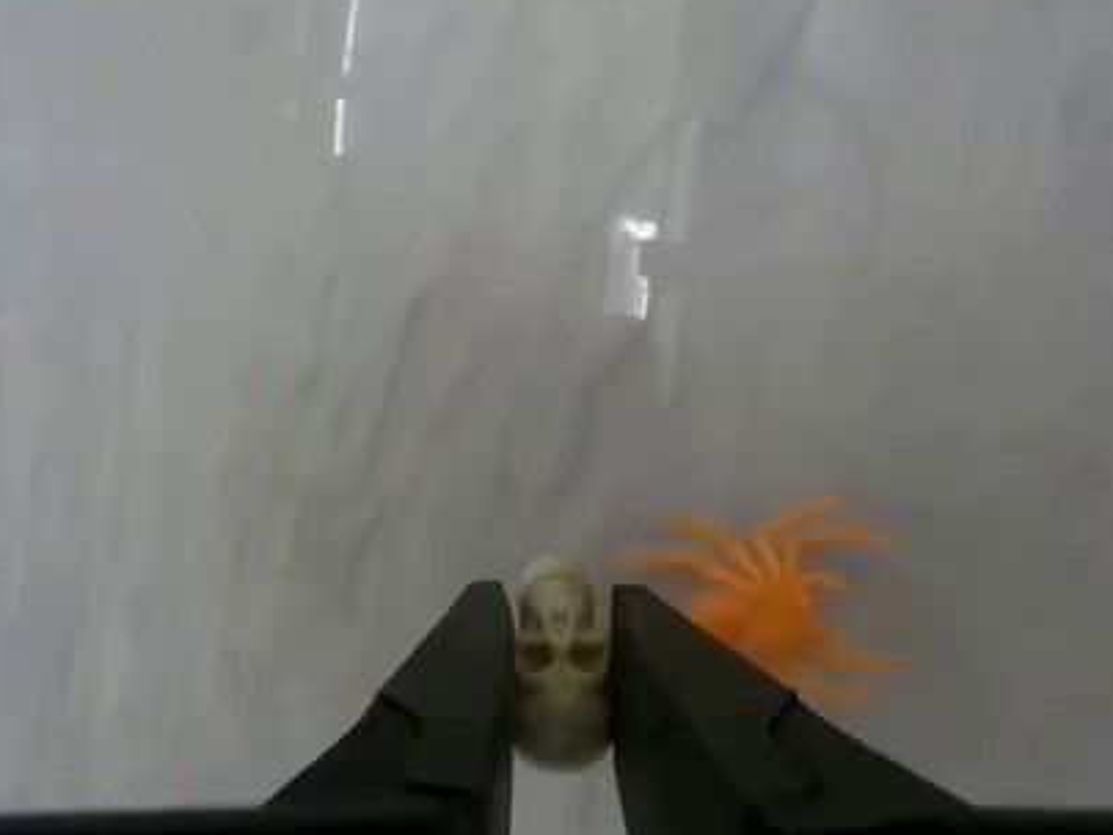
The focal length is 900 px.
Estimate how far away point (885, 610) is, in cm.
11.7
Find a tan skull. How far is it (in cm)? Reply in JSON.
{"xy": [560, 632], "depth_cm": 10.1}
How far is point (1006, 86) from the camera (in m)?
0.111
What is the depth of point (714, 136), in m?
0.113
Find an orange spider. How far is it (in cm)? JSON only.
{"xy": [750, 610], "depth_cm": 11.6}
